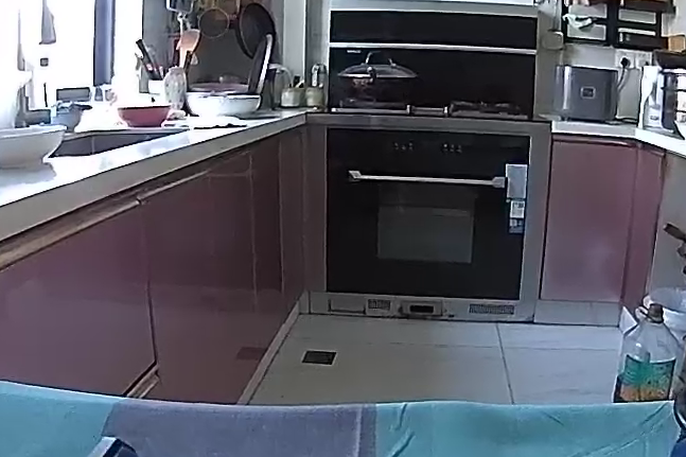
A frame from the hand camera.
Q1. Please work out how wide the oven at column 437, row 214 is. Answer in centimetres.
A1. 80.4 centimetres

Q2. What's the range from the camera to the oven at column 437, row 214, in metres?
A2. 2.418 metres

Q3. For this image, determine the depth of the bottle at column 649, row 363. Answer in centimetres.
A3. 175.2 centimetres

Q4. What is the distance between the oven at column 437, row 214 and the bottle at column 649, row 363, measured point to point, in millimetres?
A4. 991 millimetres

